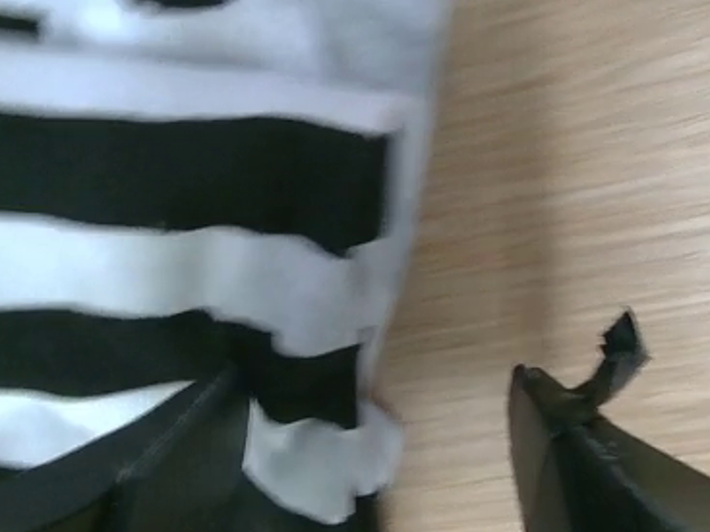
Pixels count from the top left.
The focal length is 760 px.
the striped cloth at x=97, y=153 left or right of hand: left
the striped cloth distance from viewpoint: 13.5 cm
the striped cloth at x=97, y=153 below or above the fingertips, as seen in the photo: above
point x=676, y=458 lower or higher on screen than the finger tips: lower
